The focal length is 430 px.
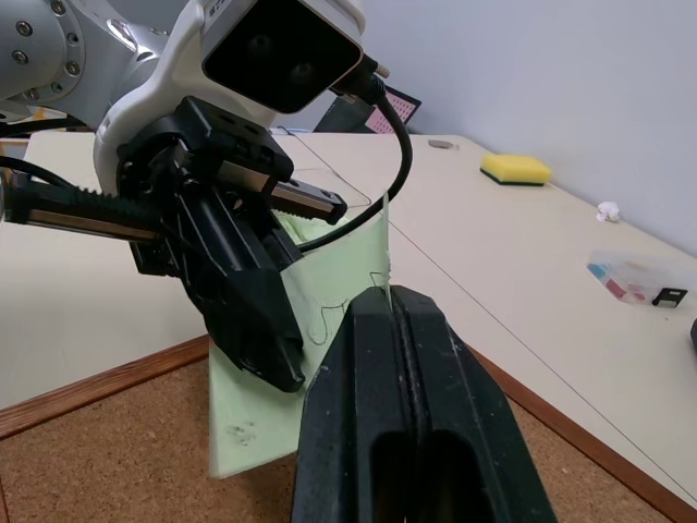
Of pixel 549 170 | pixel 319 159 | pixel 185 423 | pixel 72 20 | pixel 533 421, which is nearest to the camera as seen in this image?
pixel 72 20

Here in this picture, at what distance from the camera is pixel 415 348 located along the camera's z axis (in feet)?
0.226

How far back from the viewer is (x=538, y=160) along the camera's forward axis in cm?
81.0

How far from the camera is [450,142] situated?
87.0cm

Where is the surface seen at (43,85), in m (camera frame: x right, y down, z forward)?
(-0.135, -0.079, 0.191)

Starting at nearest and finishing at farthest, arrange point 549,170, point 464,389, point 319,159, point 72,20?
point 464,389 < point 72,20 < point 319,159 < point 549,170

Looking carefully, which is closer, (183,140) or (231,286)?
(231,286)

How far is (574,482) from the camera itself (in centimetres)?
23.4

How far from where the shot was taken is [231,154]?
0.440ft

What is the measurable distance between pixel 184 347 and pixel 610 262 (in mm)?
458

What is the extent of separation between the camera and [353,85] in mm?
154

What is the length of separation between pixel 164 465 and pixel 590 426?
263mm

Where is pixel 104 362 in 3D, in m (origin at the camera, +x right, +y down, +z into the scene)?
(-0.145, 0.062, 0.258)

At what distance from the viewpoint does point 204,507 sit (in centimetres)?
19.1

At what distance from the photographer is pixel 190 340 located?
27.5 cm

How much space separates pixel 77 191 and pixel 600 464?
291 mm

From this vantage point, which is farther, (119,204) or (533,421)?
(533,421)

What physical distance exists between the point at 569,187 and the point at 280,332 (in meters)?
0.803

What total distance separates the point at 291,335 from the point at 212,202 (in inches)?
2.01

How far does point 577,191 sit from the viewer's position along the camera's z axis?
76.5 centimetres

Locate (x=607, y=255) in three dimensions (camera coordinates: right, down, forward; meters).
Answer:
(0.306, -0.006, 0.494)

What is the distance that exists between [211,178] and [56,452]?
164mm

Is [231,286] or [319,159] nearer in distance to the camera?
[231,286]
